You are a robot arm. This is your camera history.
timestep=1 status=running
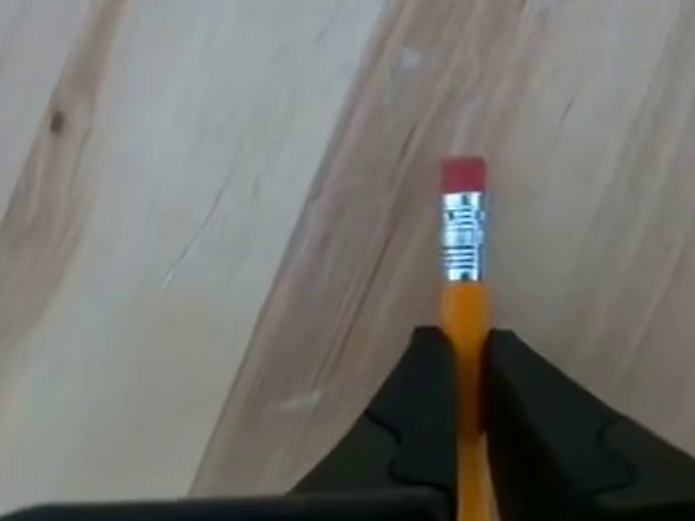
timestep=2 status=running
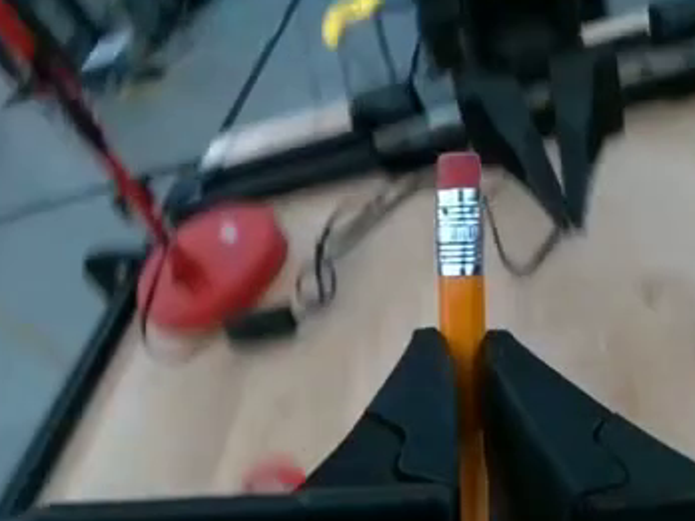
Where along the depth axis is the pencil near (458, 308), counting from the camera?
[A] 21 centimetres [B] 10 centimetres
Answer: [B] 10 centimetres
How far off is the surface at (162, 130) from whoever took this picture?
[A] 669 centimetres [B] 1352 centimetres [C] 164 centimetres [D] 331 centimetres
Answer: [D] 331 centimetres
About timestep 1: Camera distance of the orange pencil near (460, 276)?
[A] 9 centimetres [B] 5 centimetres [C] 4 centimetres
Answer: [A] 9 centimetres
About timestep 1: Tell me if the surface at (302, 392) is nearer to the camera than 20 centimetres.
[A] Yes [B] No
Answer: [A] Yes
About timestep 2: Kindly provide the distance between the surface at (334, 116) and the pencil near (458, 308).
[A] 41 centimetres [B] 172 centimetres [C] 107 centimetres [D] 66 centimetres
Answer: [D] 66 centimetres
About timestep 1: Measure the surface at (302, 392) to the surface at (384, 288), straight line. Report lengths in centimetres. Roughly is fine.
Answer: 2 centimetres
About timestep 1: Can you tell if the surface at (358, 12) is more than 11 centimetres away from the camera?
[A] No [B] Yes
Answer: [A] No
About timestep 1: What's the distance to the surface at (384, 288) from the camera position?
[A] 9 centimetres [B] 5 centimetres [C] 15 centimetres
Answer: [A] 9 centimetres
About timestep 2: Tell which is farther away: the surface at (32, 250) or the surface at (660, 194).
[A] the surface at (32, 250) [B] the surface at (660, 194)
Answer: [A] the surface at (32, 250)
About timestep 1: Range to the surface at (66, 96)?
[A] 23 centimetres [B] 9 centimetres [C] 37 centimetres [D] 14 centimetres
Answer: [B] 9 centimetres
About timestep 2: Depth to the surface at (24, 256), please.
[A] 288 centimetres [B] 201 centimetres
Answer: [A] 288 centimetres
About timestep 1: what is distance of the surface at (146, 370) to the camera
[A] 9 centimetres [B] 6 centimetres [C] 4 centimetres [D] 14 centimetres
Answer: [A] 9 centimetres
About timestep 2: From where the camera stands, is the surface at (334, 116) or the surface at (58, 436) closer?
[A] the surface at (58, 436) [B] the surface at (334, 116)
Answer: [A] the surface at (58, 436)
